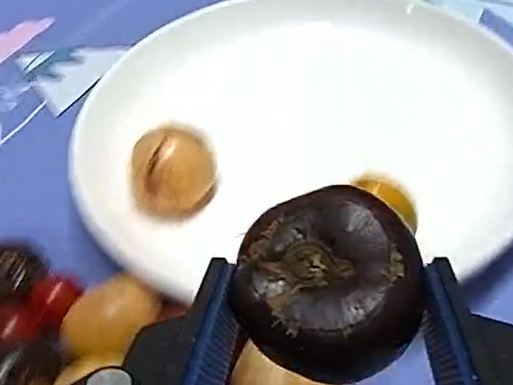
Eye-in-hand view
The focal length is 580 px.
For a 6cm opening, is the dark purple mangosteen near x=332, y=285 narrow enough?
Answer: yes
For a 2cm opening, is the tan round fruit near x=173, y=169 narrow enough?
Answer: no
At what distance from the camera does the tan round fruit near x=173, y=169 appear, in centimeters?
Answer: The depth is 26.9cm.
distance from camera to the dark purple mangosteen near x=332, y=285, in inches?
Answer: It's roughly 4.2in from the lens.
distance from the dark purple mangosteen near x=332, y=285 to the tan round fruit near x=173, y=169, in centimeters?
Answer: That's roughly 17.8cm.
